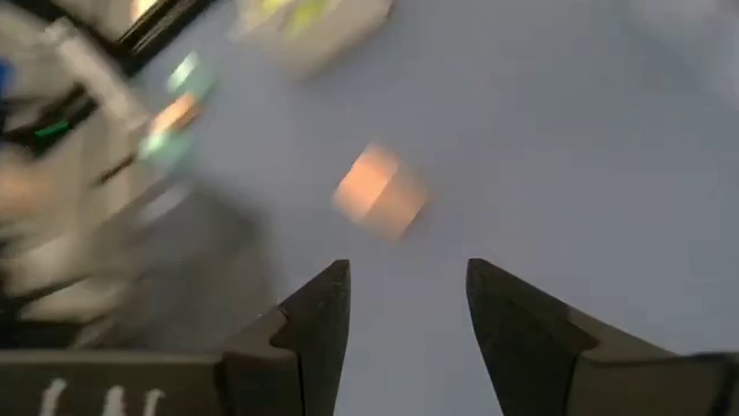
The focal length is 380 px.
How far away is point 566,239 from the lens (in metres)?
0.225

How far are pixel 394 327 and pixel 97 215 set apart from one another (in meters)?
0.442

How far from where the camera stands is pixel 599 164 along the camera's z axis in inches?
8.95

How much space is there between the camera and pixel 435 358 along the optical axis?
241mm

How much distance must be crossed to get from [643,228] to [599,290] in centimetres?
4.3

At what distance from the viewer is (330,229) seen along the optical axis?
1.013ft

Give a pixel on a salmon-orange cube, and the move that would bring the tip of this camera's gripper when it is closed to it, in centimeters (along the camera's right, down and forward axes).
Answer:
(380, 191), offset (-0.5, -3.0, 11.6)

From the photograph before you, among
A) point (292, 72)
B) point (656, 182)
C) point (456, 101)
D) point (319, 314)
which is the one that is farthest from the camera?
point (292, 72)

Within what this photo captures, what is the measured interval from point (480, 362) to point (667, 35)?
0.764 ft

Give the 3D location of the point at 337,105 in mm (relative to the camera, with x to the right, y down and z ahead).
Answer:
(-30, -96, 343)

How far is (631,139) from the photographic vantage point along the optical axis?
223 mm

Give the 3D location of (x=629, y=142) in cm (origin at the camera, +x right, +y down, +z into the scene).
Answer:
(15.6, -4.1, 22.3)

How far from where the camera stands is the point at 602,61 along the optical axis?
0.799ft

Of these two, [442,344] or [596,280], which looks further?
[442,344]

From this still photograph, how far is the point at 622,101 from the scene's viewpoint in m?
0.231

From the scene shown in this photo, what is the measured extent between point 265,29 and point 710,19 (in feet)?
0.987

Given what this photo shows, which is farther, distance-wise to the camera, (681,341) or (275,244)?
(275,244)

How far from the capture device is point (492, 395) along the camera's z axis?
0.220 metres
